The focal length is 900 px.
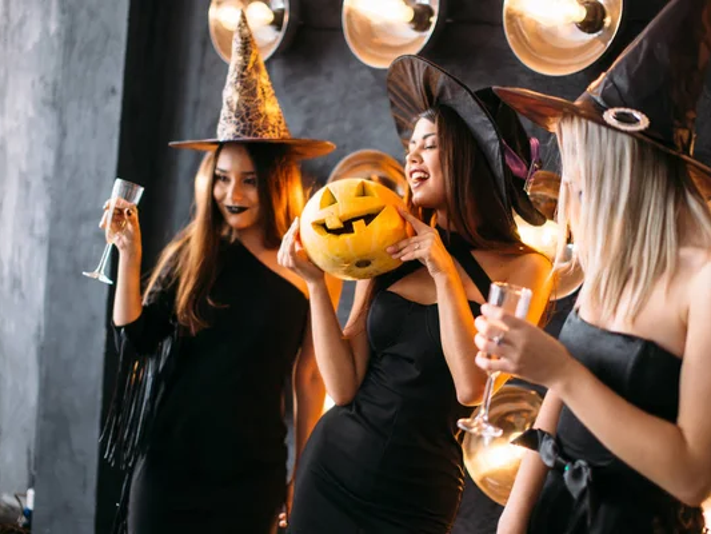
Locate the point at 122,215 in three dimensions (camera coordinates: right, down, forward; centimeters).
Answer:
(-77, -17, 299)

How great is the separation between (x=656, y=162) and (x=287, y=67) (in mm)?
2468

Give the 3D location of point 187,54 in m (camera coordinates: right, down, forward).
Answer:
(-0.80, -1.01, 4.28)

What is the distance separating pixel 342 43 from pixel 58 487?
8.09ft

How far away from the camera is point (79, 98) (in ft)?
13.8

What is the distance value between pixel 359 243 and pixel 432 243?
0.62 feet

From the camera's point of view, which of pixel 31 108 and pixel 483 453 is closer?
pixel 483 453

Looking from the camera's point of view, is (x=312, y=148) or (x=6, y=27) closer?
(x=312, y=148)

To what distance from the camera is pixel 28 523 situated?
190 inches

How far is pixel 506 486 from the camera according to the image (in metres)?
3.10

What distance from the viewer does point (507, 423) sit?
10.1 ft

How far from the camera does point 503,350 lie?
1.68 m

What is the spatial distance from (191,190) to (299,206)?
1216mm

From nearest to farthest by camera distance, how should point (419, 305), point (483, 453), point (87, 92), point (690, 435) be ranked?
point (690, 435)
point (419, 305)
point (483, 453)
point (87, 92)

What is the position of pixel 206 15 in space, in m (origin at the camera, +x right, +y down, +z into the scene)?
(-0.71, -1.19, 4.25)

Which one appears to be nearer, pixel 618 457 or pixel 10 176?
pixel 618 457

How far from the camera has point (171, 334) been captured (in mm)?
3175

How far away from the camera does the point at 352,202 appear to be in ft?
7.72

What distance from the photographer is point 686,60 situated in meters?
1.76

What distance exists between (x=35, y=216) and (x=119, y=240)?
2212 mm

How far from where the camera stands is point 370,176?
11.9ft

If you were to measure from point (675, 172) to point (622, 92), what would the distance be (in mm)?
189

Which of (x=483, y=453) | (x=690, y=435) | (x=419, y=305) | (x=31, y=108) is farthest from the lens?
(x=31, y=108)
